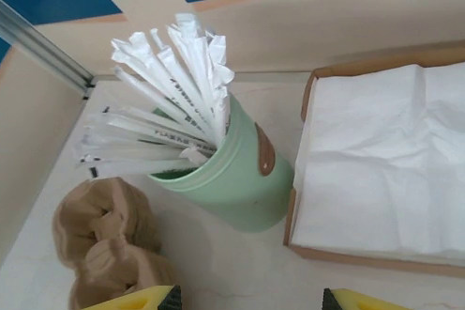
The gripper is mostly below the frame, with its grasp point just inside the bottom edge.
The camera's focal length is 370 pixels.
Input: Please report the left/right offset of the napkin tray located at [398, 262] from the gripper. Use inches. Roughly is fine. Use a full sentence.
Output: Taken left-right from the claw, the napkin tray located at [398, 262] is located 5 inches to the right.
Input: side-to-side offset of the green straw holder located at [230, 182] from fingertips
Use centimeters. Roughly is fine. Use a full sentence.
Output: Measured sideways from the fingers, the position of the green straw holder located at [230, 182] is 2 centimeters to the left.
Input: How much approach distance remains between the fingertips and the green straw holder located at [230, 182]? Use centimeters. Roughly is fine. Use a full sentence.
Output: Along where the gripper points, the separation between its tips and the green straw holder located at [230, 182] is 23 centimeters.
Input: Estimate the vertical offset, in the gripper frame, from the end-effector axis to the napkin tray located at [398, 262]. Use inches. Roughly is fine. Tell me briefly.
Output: It's 5 inches down in the gripper's frame.
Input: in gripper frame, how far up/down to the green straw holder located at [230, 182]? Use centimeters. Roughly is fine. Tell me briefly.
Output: Move 9 centimeters down.
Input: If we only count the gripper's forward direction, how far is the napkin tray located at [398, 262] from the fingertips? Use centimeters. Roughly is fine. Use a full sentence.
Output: Along the gripper's pointing direction, the napkin tray located at [398, 262] lies ahead of the fingertips by 18 centimeters.
